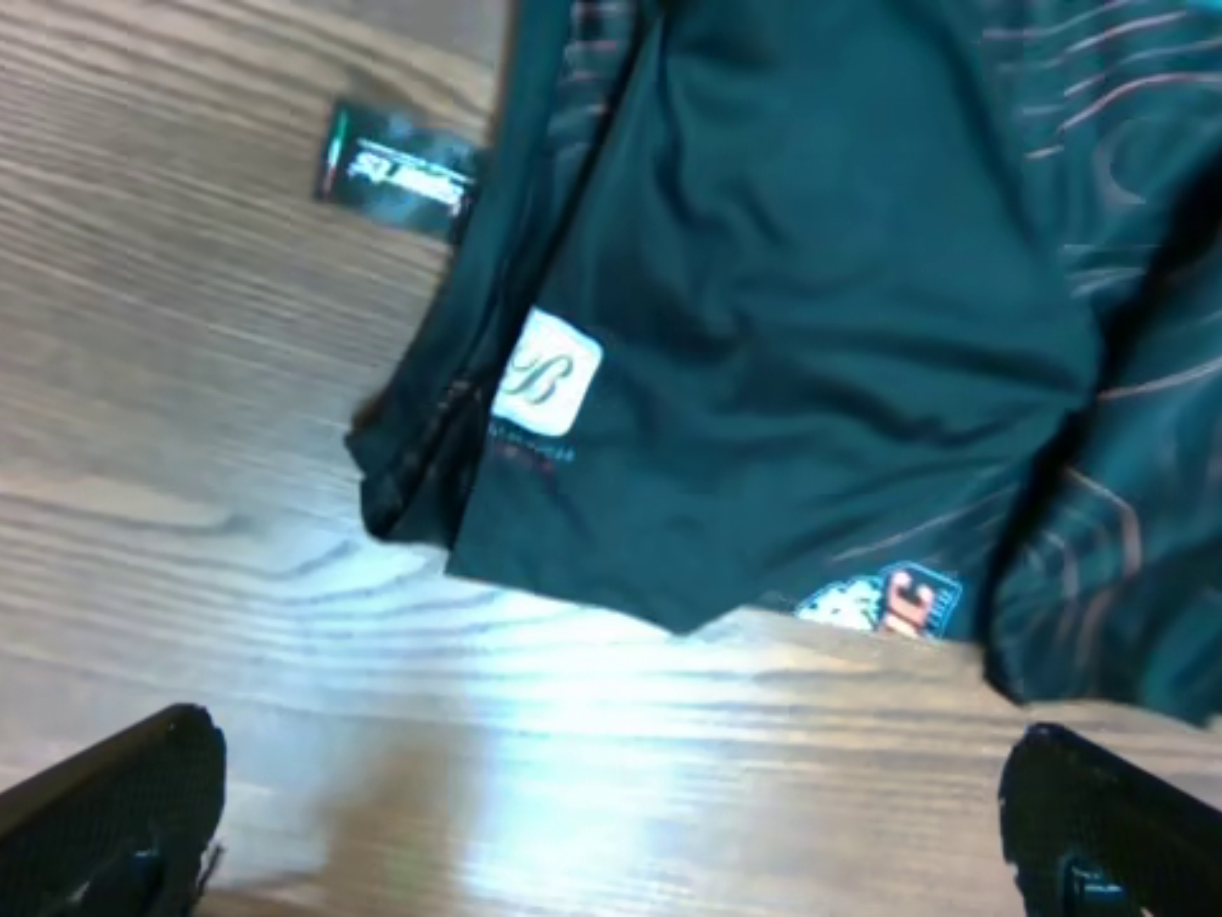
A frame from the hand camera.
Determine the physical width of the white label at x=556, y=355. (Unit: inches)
Approximately 1.0in.
